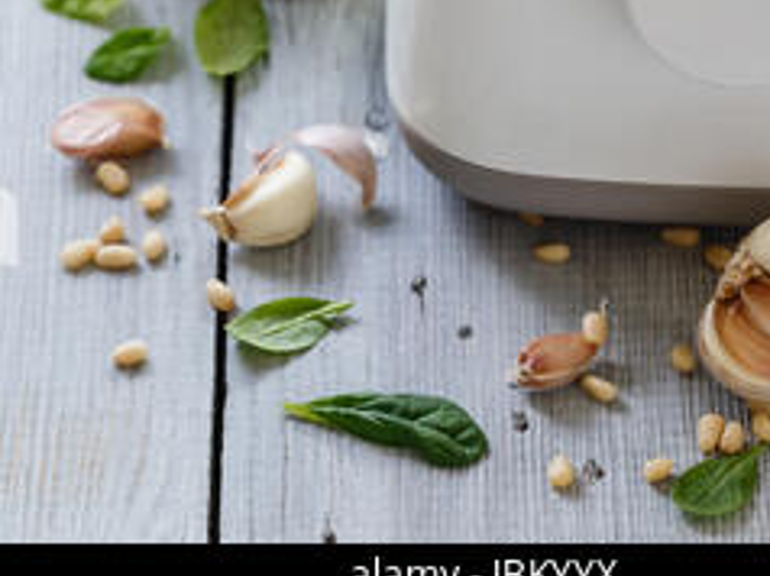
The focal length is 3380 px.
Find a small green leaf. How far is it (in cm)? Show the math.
Position in the image: (399, 425)
Endpoints: (289, 402), (486, 441)
Size in pixels = √((486 - 289)² + (441 - 402)²) = 201 px
Actual size ≈ 4.5 cm
Depth = focal length × actual size / size in pixels = 3380 × 4.5 / 201 = 75.7 cm
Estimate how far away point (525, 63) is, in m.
0.77
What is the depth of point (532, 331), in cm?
78.2
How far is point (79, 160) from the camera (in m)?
0.82
